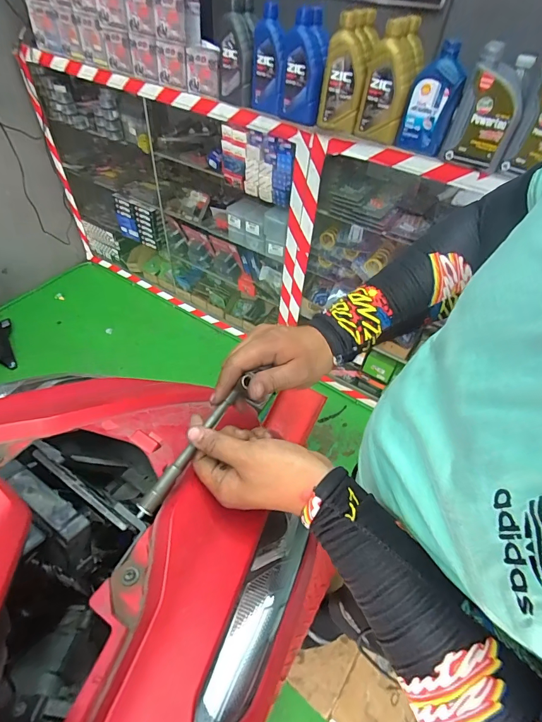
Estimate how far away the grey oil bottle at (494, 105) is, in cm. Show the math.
Endpoints: (504, 43), (457, 163)
Actual size: about 30.2 cm
Size in the image = sqrt((504 - 457)^2 + (163 - 43)^2) = 129 px
Focal length: about 370 px
Depth = focal length * actual size / size in the image = 370 * 30.2 / 129 = 86.6 cm
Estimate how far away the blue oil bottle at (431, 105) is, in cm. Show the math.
Endpoints: (457, 40), (411, 151)
Actual size: about 29.7 cm
Size in the image = sqrt((457 - 411)^2 + (151 - 40)^2) = 120 px
Depth = focal length * actual size / size in the image = 370 * 29.7 / 120 = 91.6 cm
